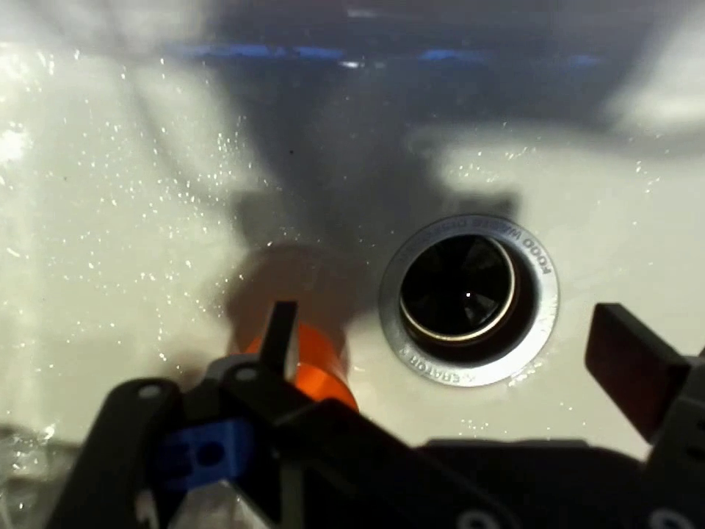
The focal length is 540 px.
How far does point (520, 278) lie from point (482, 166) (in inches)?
3.14

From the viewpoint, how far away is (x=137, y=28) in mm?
289

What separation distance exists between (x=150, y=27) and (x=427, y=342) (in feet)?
0.81

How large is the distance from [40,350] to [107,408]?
27.2cm

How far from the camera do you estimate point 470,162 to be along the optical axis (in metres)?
0.32

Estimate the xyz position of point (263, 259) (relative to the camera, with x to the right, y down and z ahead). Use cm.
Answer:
(-5.5, -0.3, 32.8)

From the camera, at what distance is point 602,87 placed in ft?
1.02

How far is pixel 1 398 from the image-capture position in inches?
13.08

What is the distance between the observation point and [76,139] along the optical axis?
302 mm

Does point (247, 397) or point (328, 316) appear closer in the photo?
point (247, 397)

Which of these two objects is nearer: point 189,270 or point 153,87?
point 153,87

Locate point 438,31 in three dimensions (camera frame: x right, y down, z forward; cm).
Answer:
(4.7, -12.8, 29.9)

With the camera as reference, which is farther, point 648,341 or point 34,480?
point 34,480

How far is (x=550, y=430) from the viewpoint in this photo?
36.4cm

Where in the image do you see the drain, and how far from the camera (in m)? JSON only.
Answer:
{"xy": [459, 290], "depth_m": 0.353}

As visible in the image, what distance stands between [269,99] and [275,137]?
0.02m

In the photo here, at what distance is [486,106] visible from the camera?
313mm

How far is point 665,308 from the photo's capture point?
0.34 metres
